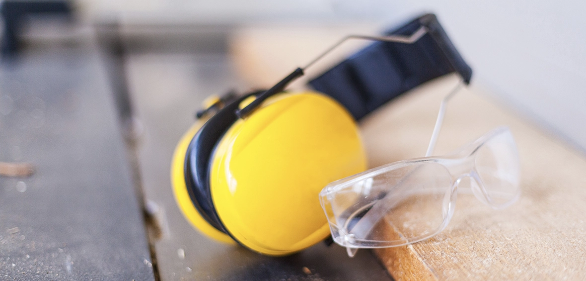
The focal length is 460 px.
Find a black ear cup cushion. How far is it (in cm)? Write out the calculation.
Location: (202, 160)
Endpoints: (198, 211), (225, 105)
Size in the image = sqrt((225 - 198)**2 + (211 - 105)**2) = 109 px
True size ~ 6.2 cm
Distance = focal length * true size / size in the image = 460 * 6.2 / 109 = 26.2 cm
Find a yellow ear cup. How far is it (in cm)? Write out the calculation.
Location: (283, 170)
Endpoints: (238, 241), (329, 98)
Size in the image = sqrt((329 - 238)**2 + (241 - 98)**2) = 169 px
True size ~ 9.5 cm
Distance = focal length * true size / size in the image = 460 * 9.5 / 169 = 25.9 cm
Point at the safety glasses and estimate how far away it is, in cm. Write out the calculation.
Location: (419, 193)
Endpoints: (329, 225), (518, 157)
Size in the image = sqrt((518 - 329)**2 + (225 - 157)**2) = 201 px
True size ~ 11.9 cm
Distance = focal length * true size / size in the image = 460 * 11.9 / 201 = 27.2 cm
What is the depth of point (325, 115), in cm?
28.0
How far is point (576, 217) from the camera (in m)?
0.288
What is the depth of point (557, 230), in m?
0.277
